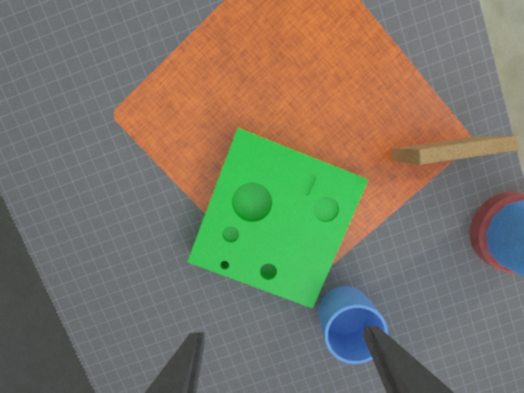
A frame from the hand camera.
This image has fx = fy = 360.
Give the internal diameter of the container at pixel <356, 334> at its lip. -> roughly 59 mm
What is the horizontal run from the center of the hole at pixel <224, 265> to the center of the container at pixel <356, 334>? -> roughly 152 mm
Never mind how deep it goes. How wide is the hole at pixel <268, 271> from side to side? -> roughly 19 mm
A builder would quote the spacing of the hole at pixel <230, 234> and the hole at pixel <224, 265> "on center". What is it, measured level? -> roughly 35 mm
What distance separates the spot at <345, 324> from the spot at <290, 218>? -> roughly 151 mm
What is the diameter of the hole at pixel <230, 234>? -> roughly 18 mm
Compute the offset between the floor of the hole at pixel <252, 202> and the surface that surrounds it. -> roughly 17 mm
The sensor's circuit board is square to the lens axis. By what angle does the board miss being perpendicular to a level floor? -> roughly 82 degrees
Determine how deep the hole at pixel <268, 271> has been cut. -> roughly 16 mm
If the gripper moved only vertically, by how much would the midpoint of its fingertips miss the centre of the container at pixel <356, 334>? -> roughly 151 mm
